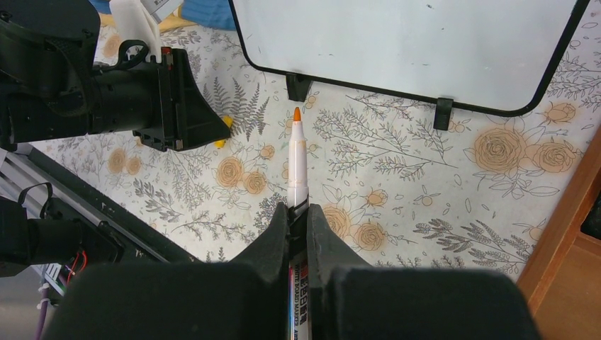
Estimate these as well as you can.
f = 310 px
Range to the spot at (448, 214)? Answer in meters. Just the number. 0.279
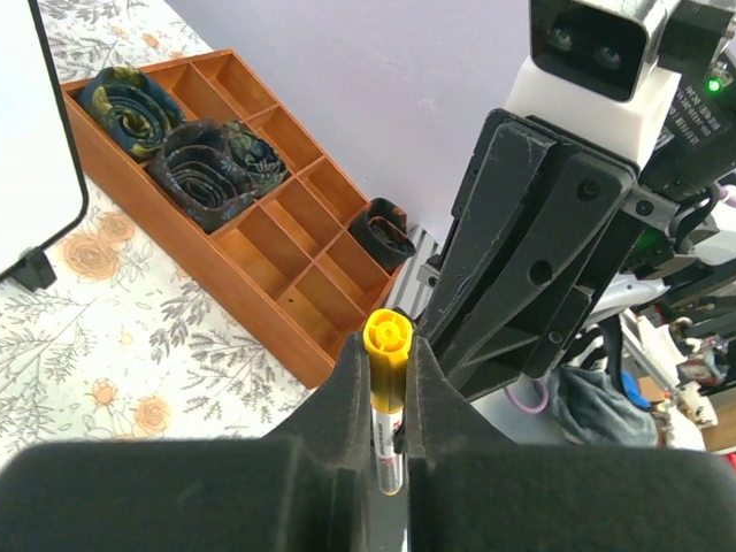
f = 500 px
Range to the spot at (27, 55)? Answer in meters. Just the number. 0.314
